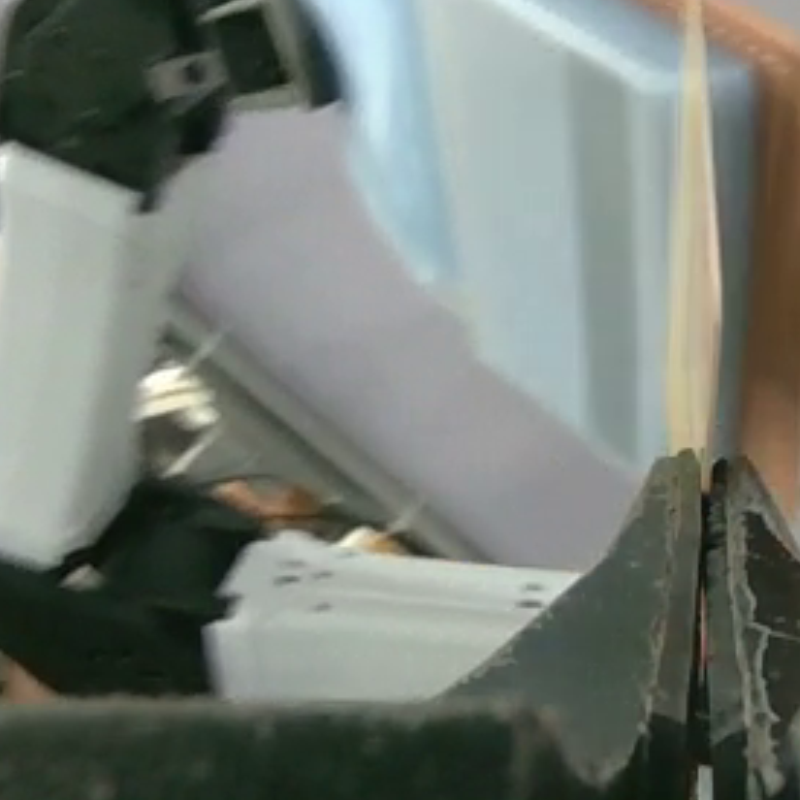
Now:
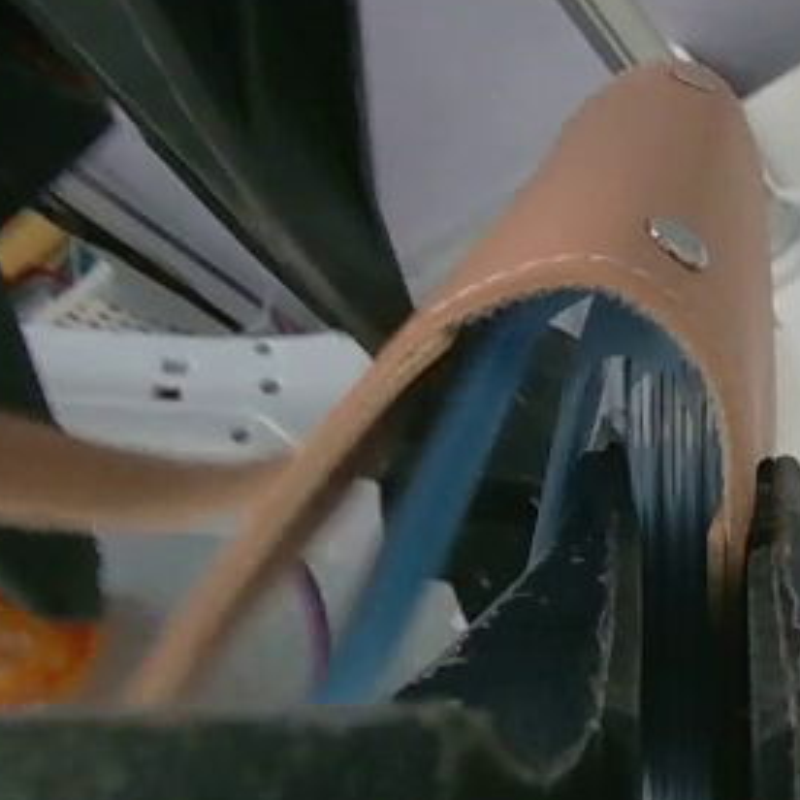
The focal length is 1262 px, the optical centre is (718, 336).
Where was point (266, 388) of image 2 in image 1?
hidden
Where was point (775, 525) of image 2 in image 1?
on the gripper
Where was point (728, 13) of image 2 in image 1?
out of view
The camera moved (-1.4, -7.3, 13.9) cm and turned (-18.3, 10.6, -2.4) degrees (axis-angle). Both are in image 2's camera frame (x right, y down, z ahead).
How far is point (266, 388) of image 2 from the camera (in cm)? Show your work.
Same point in image 1: hidden, so can't triangulate
Estimated depth ≈ 39.3 cm
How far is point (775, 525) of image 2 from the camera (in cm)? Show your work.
Same point in image 1: it moves with the camera, so can't triangulate
Estimated depth ≈ 11.7 cm
